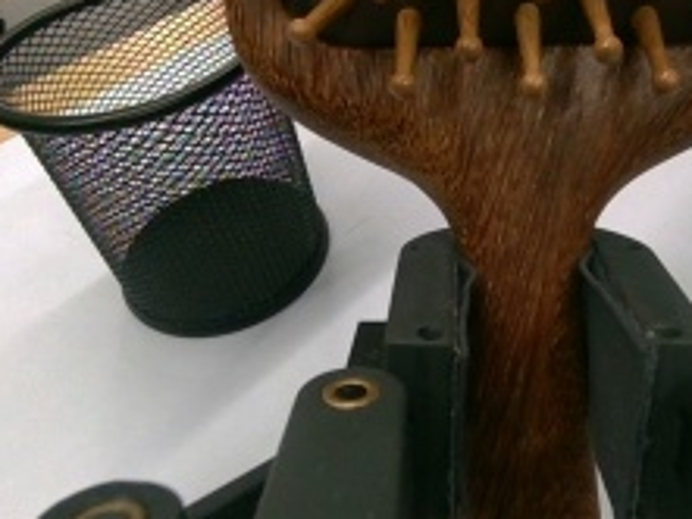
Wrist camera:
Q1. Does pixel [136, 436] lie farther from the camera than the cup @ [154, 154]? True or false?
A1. true

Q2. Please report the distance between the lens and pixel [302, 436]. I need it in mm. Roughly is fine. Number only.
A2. 64

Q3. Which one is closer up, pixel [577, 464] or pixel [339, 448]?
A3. pixel [339, 448]

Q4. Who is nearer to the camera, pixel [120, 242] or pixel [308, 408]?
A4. pixel [308, 408]

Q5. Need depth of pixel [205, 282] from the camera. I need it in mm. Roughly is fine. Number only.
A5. 243

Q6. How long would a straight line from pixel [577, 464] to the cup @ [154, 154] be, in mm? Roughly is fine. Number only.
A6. 154

